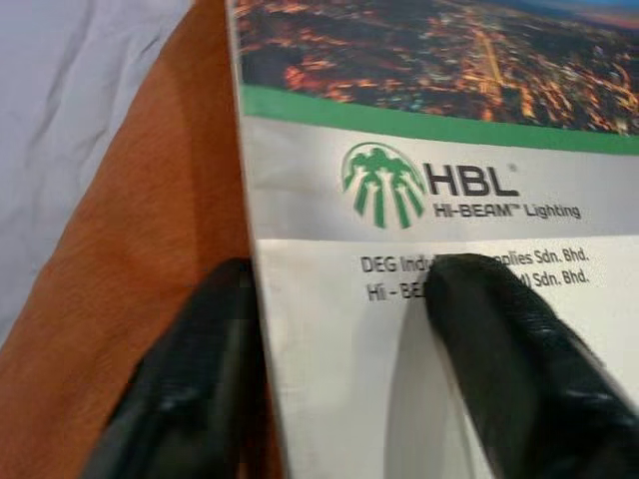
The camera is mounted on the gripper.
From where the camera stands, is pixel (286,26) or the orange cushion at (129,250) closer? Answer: The orange cushion at (129,250) is closer to the camera.
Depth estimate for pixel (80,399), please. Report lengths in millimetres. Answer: I'd say 84 millimetres.
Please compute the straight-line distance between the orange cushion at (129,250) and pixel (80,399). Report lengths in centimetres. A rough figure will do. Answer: It comes to 3 centimetres.
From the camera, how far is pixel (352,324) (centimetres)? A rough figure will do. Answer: It's about 9 centimetres away.
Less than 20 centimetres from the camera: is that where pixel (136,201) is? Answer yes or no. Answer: yes
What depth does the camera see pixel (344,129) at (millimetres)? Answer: It's roughly 112 millimetres from the lens.
